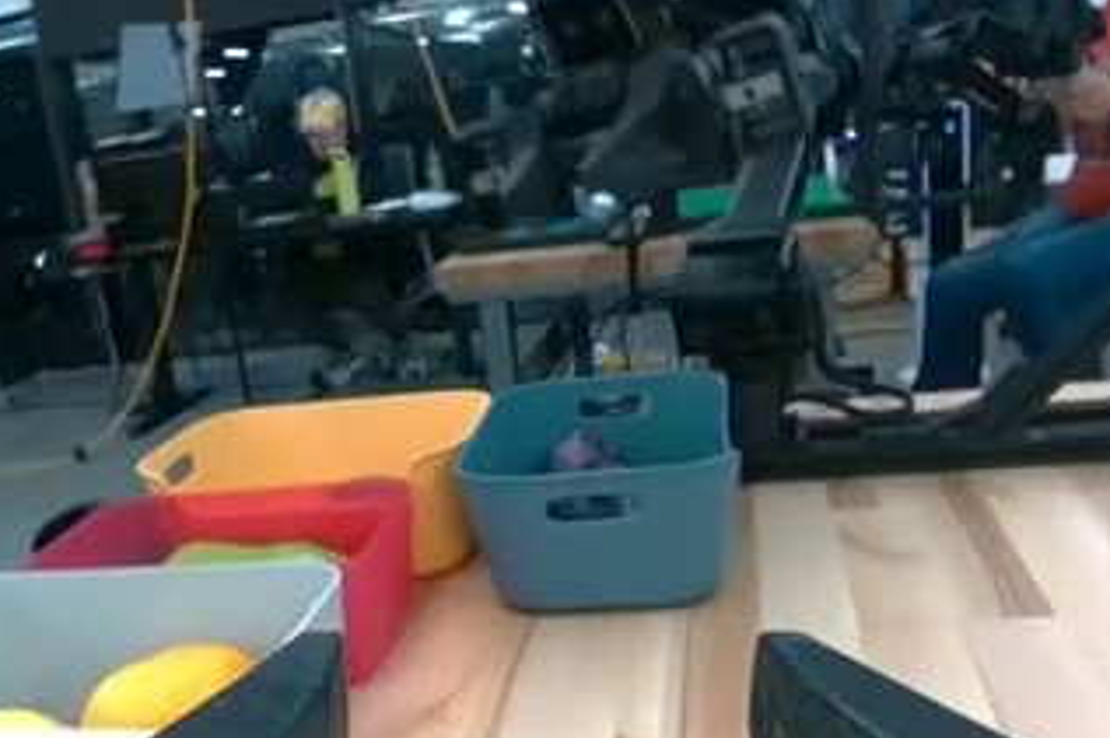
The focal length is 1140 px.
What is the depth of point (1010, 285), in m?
2.254
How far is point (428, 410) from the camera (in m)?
0.741
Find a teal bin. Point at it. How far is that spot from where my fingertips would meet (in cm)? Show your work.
Where the fingertips would meet: at (550, 691), depth ≈ 11.0 cm
Teal bin: at (607, 529), depth ≈ 55.9 cm
Forward = object depth - fingertip depth = 55.9 - 11.0 = 44.9 cm
Right of the fingertips ≈ 6.9 cm
Down from the fingertips ≈ -0.1 cm
Total distance = √(forward² + right² + down²) = √(44.9² + 6.9² + (-0.1)²) = 45.4 cm
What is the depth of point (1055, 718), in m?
0.435
